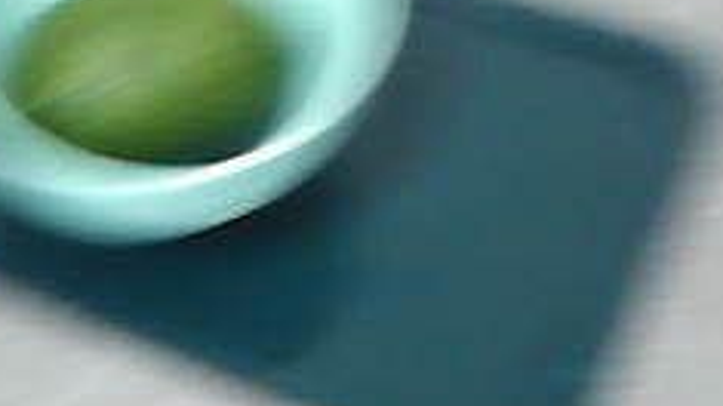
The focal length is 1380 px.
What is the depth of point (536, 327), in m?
0.384
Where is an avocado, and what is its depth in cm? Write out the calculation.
Location: (149, 66)
Edges: (7, 66), (287, 66)
Size in pixels = 287 - 7 = 280 px
True size ~ 7.6 cm
Distance from the camera = focal length * true size / size in pixels = 1380 * 7.6 / 280 = 37.5 cm
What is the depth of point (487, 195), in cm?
40.8
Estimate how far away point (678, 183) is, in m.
0.406
